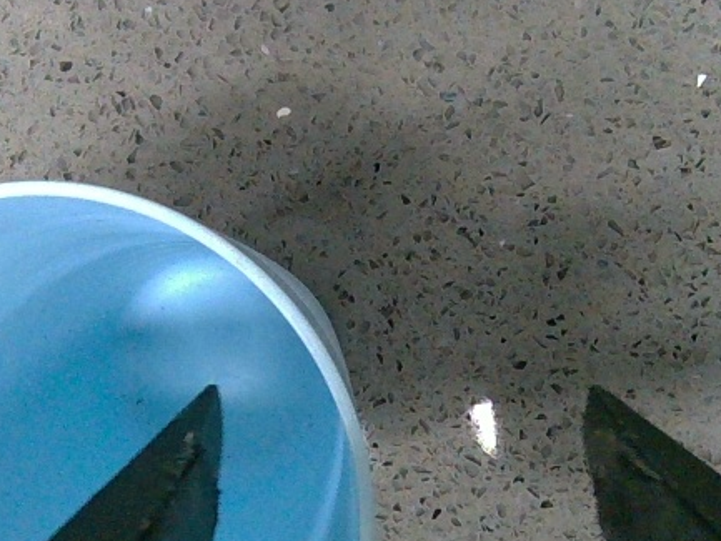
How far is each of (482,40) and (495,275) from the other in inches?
2.10

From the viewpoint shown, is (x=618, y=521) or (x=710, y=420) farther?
(x=710, y=420)

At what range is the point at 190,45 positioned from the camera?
15.3cm

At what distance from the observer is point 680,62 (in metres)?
0.148

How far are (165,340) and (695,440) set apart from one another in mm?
124

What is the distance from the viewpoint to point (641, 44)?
14.8cm

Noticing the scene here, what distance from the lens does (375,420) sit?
0.156 m

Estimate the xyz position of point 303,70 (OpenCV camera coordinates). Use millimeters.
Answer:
(-13, -46, 152)

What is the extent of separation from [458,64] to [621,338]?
7.2cm

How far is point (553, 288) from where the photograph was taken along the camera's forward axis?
152mm

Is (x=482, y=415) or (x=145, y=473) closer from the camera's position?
(x=145, y=473)

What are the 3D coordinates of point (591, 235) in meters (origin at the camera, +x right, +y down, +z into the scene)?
(0.052, -0.008, 0.151)

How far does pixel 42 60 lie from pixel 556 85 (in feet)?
0.397

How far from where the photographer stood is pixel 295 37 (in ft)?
0.497

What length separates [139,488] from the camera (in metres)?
0.075

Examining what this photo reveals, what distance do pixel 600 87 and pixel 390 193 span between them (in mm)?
53

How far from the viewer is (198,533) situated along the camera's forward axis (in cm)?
8.7

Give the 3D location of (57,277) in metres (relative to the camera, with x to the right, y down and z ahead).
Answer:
(-0.054, 0.001, 0.116)

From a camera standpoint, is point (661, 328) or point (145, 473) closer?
point (145, 473)

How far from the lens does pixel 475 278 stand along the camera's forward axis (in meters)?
0.153

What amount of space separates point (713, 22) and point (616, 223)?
4.9 cm
